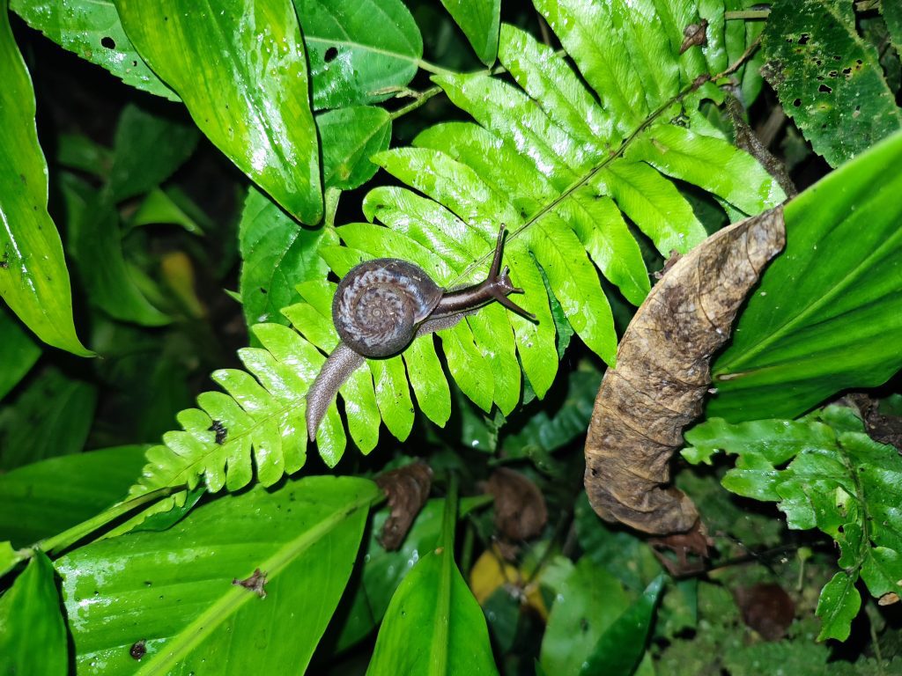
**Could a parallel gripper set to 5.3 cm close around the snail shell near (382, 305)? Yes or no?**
yes

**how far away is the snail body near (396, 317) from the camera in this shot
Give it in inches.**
8 in

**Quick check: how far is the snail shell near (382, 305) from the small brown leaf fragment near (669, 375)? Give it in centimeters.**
7 cm

